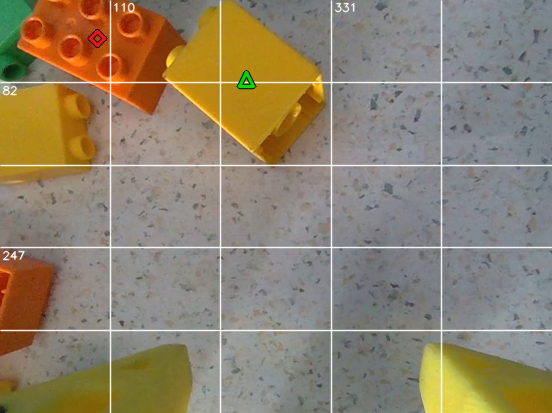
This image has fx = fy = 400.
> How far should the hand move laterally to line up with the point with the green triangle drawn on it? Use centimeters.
1.7 centimeters to the left
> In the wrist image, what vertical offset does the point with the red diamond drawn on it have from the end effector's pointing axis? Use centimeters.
6.7 centimeters up
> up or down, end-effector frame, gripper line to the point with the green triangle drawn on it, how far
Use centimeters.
5.6 centimeters up
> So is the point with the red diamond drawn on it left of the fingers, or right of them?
left
